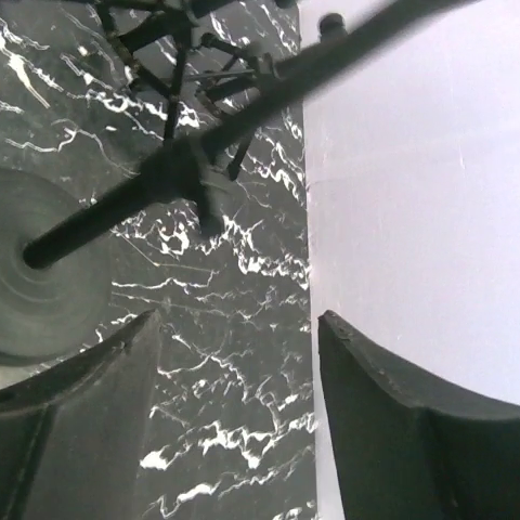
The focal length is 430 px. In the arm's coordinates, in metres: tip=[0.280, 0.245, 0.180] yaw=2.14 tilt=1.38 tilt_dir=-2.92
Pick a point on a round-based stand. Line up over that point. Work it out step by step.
Round-based stand: pixel (1, 311)
Where the gripper would land: (13, 343)
Offset right in the image: about -0.008 m
Offset up in the image: about 0.015 m
Image right, in the arm's axes = (cos(yaw), sin(yaw)) = (cos(2.14), sin(2.14)) = (-0.539, 0.842)
Image up, in the arm's axes = (-sin(yaw), cos(yaw)) = (-0.842, -0.539)
Move = offset right * image right + offset up * image up = -0.008 * (-0.539, 0.842) + 0.015 * (-0.842, -0.539) = (-0.008, -0.015) m
Target = tip + move = (0.280, 0.245) + (-0.008, -0.015) = (0.272, 0.230) m
Length of the move = sqrt((-0.008)^2 + (-0.015)^2) = 0.017 m
Lined up before moving (within 0.02 m)? 0.017 < 0.02, so yes
